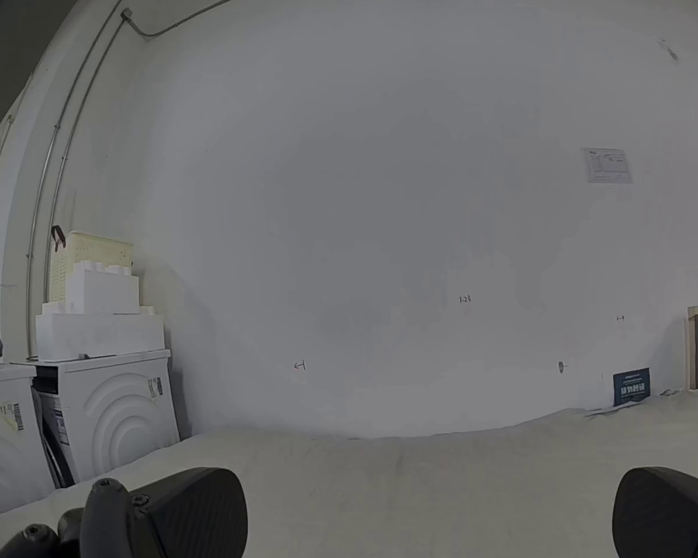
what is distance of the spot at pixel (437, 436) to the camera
approx. 97.9 centimeters
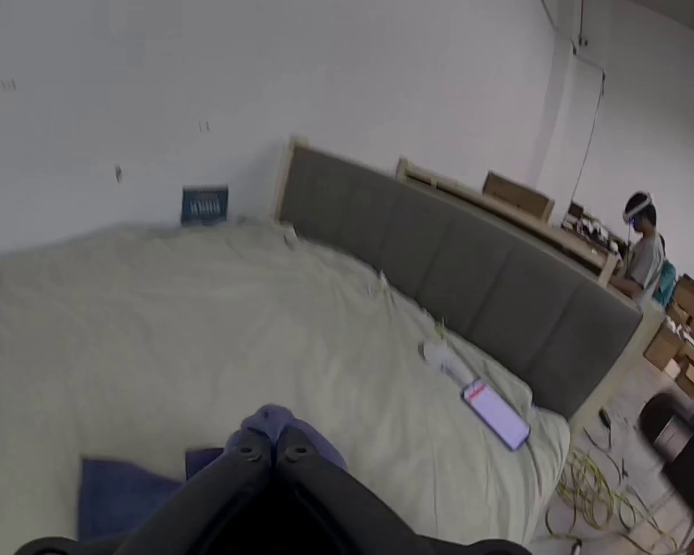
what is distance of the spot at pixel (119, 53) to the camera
approx. 60.1 centimeters
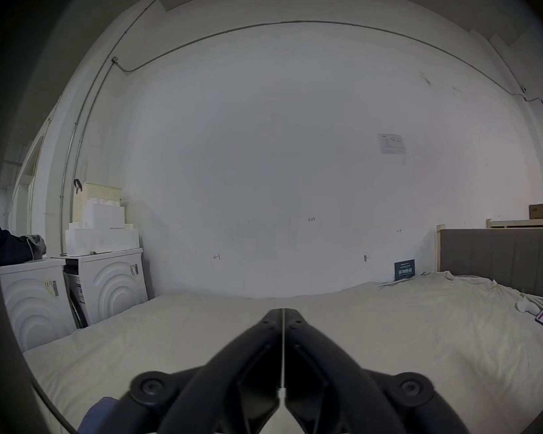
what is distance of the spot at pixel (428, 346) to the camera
approx. 33.0 centimeters
